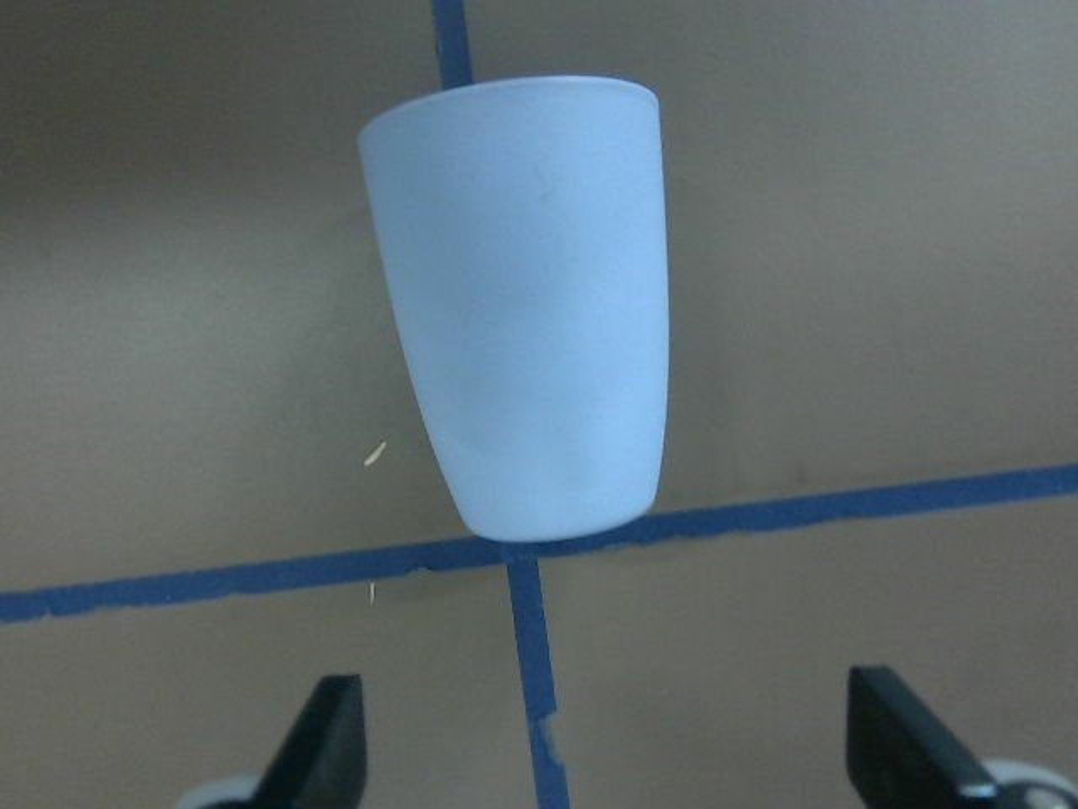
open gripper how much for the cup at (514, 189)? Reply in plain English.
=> Side to side, the width of the cup at (514, 189) is about 7 cm.
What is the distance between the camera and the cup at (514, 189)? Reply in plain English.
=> Seen from the camera, the cup at (514, 189) lies at a depth of 17 cm.
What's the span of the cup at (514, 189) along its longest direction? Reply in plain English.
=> At full length, the cup at (514, 189) measures close to 11 cm.
